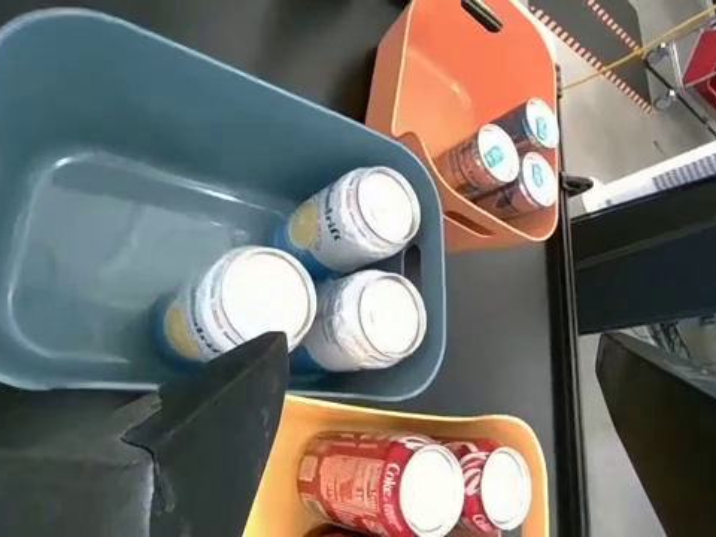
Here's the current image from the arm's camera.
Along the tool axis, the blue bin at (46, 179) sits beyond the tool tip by two hundred eleven millimetres.
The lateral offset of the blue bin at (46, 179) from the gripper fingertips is two hundred thirty-six millimetres left.
